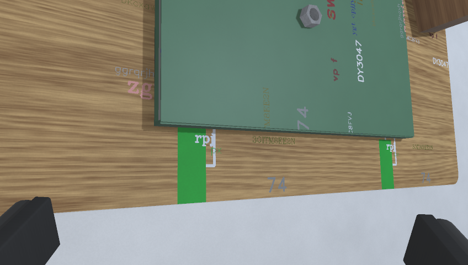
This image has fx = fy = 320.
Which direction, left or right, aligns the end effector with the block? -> Right
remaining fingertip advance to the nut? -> 15.7 cm
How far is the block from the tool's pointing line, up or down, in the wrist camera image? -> 5.3 cm up
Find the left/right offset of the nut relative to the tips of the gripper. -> 5.2 cm right
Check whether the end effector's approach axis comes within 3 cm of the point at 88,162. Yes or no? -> No
